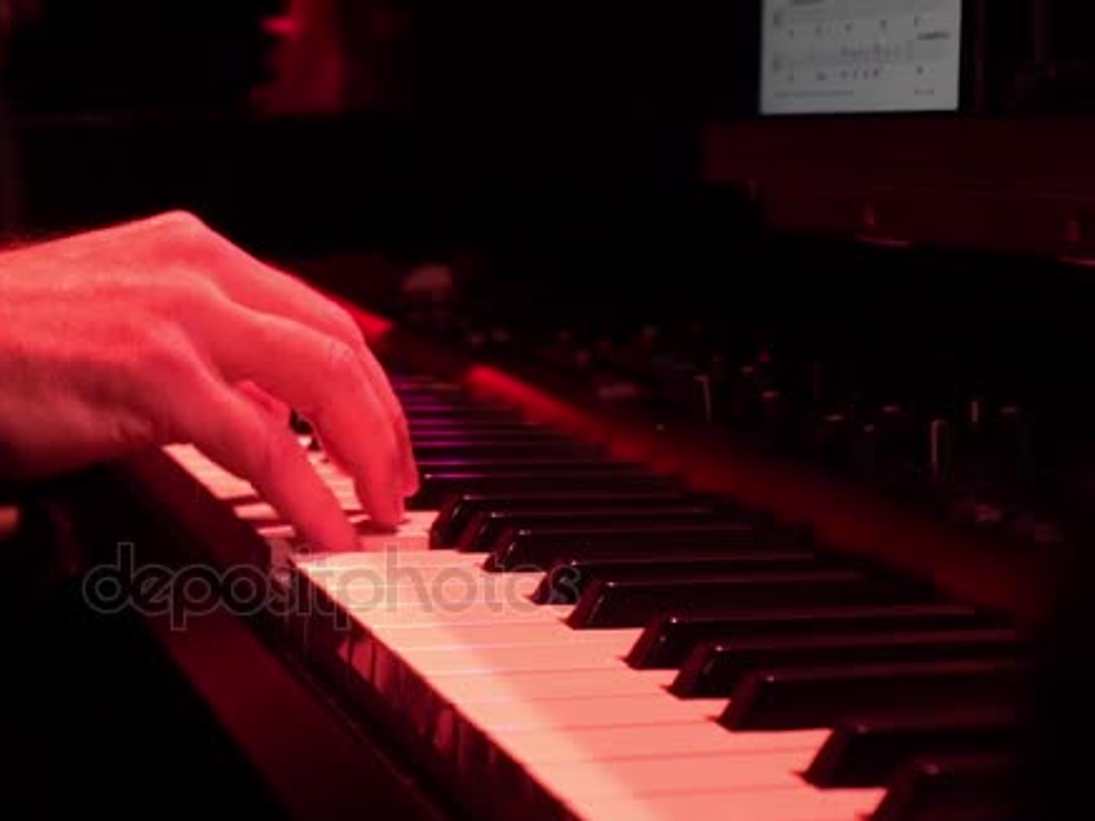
Identify whichever of the surface at (1058, 43) and the black piano key at (782, 621) lies farther from the camera. Answer in a sentence.
Answer: Between the surface at (1058, 43) and the black piano key at (782, 621), the more distant from the lens is the surface at (1058, 43).
how far away is the surface at (922, 689) from the camera in this shot
Answer in a sentence.
Answer: In camera coordinates, the surface at (922, 689) has a depth of 56cm.
Taking depth into account, what's the distance between the surface at (46, 407) and the black piano key at (782, 621)? Answer in a sentence.
Answer: The surface at (46, 407) and the black piano key at (782, 621) sit about 18cm from each other.
Is it the surface at (46, 407) or the surface at (983, 182) that's closer to the camera? Answer in a sentence.
Answer: Of the surface at (46, 407) and the surface at (983, 182), the lower depth value goes to the surface at (46, 407).
What distance is there between the surface at (983, 182) and the surface at (1058, 43)? Answer in a sentence.
Answer: A string stretched from the surface at (983, 182) to the surface at (1058, 43) would measure 6cm.
